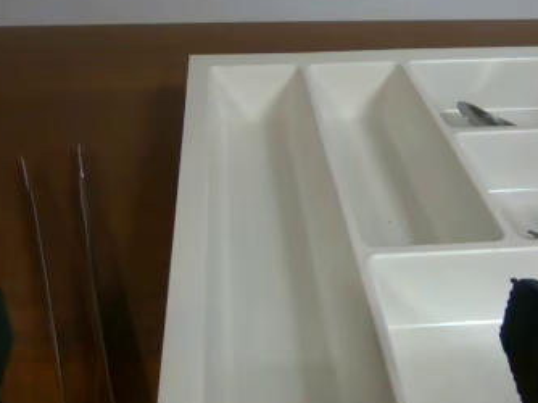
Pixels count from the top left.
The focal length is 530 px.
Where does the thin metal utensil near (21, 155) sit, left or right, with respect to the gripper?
Left
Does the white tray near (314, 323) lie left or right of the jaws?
Right
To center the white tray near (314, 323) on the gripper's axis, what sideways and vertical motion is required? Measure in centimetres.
Right 2.9 centimetres and down 14.6 centimetres
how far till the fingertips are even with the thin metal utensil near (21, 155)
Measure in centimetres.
27.6 centimetres
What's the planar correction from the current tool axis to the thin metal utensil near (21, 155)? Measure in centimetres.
Left 18.3 centimetres and down 12.4 centimetres
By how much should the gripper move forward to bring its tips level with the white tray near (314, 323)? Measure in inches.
5.3 inches
